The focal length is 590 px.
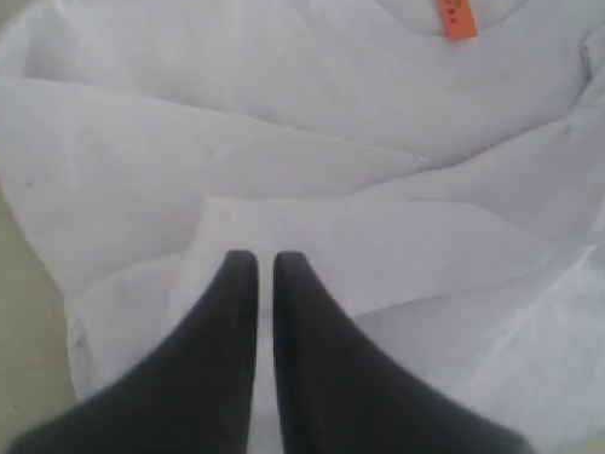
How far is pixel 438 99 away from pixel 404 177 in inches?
1.72

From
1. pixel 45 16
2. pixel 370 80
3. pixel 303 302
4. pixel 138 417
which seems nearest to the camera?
pixel 138 417

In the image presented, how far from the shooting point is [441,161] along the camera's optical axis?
0.957 feet

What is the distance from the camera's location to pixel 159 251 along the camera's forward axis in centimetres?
23.8

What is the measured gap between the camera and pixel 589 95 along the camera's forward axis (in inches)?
12.85

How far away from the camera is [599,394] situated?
0.352 m

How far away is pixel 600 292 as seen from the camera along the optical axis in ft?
1.127

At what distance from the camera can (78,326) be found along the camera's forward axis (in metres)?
0.227

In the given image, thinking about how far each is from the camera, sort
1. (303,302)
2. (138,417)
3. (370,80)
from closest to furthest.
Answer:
(138,417) → (303,302) → (370,80)

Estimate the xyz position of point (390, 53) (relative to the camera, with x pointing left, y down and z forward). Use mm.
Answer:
(-41, -81, 275)

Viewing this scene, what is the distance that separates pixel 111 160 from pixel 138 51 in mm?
44

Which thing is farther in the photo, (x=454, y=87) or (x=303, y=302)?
(x=454, y=87)

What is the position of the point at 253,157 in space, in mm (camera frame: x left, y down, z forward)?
(21, -29, 251)

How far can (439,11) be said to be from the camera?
28.6 centimetres

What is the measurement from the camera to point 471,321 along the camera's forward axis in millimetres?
282

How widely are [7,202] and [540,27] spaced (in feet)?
0.881

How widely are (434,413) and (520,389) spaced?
282 mm

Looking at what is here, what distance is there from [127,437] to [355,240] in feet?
0.672

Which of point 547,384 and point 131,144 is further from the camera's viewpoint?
point 547,384

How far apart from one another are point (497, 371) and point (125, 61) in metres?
0.237

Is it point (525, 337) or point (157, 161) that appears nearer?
point (157, 161)

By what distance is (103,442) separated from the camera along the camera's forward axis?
6.0cm

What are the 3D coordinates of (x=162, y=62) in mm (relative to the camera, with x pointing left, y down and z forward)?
(55, -65, 230)
